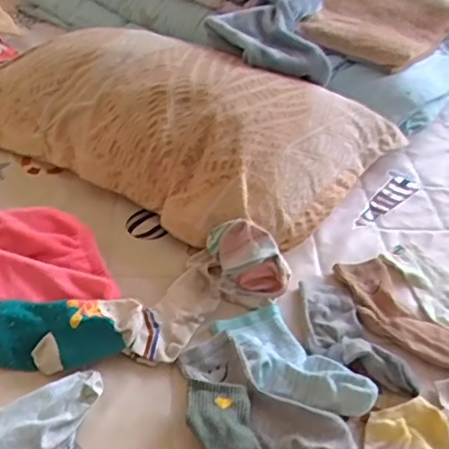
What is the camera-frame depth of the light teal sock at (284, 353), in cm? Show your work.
Edge pixels: (236, 316), (361, 416)
Actual size parallel to the image plane ≈ 18.8 cm
Size in pixels = √((361 − 236)² + (416 − 316)²) = 160 px
Focal length ≈ 550 px
Distance = focal length × actual size ÷ size in pixels = 550 × 18.8 ÷ 160 = 64.6 cm
